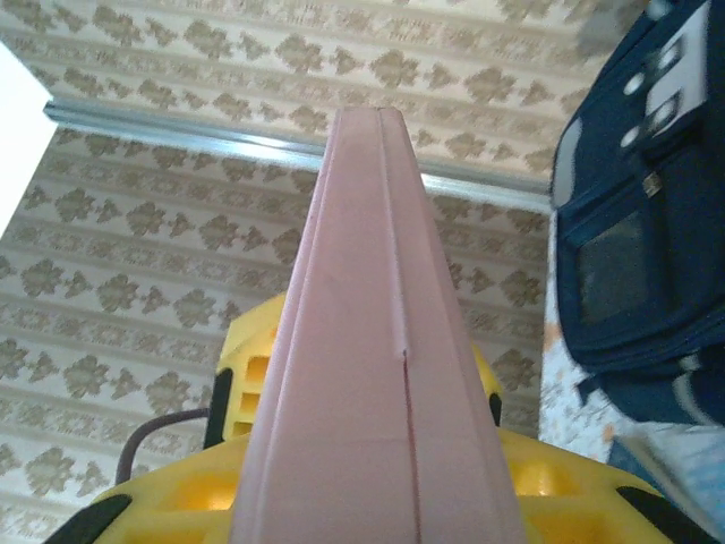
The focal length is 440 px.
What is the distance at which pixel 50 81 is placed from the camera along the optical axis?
0.779 m

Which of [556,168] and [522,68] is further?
[522,68]

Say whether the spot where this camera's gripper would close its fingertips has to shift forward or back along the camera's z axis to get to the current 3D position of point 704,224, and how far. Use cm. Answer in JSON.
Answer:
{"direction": "forward", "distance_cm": 17.3}

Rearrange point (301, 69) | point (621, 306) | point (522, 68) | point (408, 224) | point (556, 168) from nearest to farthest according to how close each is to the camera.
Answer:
point (408, 224)
point (621, 306)
point (556, 168)
point (522, 68)
point (301, 69)

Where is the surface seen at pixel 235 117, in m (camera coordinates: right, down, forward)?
(-0.233, -0.275, 0.784)

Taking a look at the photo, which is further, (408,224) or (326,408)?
(408,224)

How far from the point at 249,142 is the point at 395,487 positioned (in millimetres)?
831

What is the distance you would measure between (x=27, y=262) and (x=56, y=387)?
0.753 feet

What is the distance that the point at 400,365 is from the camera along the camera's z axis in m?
0.069

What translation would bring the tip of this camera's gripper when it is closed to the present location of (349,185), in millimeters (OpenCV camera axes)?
(-6, -59, 27)

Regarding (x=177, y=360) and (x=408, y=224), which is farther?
(x=177, y=360)

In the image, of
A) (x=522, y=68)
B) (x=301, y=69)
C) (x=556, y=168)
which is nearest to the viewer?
(x=556, y=168)

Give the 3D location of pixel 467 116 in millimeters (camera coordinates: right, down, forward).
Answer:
(156, -239, 678)

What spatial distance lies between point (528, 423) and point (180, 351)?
22.47 inches

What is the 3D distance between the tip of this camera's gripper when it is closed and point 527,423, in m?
0.687

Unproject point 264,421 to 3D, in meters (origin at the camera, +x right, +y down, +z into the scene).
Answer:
(-0.014, 0.021, 0.062)

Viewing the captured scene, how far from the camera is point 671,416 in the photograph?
312mm

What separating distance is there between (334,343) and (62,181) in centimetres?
93.8

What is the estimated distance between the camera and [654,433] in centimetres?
38.2

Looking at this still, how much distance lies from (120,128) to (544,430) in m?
0.890

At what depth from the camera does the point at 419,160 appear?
0.806 m

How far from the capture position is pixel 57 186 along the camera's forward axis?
2.642 ft

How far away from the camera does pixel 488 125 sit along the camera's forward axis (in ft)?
2.257

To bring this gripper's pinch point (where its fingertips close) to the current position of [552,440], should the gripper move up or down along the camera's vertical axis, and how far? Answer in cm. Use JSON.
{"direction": "down", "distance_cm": 18.5}

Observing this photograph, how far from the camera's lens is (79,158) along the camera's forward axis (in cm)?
82.5

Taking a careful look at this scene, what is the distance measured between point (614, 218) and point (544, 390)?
13.74 inches

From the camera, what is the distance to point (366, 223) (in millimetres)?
104
